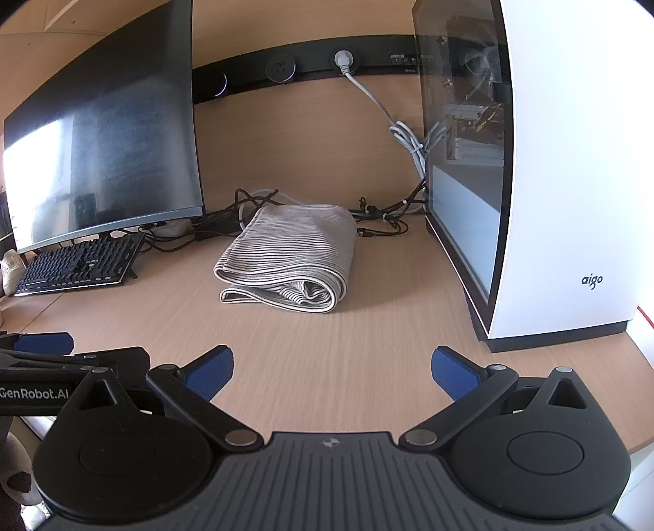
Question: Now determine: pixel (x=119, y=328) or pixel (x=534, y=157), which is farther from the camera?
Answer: pixel (x=119, y=328)

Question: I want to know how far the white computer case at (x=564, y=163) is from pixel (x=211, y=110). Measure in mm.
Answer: about 627 millimeters

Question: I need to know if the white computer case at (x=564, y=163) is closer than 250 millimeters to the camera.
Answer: yes

